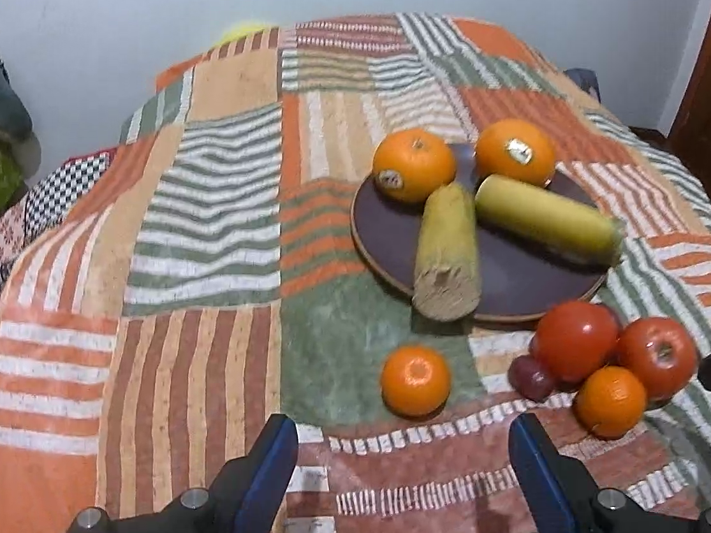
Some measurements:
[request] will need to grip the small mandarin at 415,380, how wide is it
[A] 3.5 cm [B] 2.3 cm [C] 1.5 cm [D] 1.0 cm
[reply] A
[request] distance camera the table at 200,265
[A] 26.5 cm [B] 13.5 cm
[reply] A
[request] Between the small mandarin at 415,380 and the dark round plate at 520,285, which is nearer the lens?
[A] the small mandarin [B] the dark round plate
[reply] A
